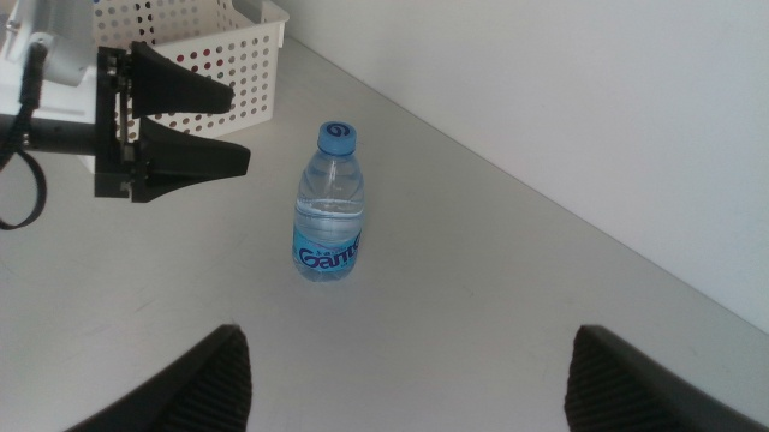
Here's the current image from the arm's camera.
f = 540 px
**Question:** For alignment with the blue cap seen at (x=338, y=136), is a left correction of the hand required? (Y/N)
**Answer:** Y

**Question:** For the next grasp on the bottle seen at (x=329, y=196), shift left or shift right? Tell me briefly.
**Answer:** From what I can see, left.

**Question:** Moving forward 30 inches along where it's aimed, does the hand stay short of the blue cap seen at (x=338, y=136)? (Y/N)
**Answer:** N

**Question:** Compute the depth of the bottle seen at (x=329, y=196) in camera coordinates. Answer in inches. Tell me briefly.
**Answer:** 18.2 inches, roughly.

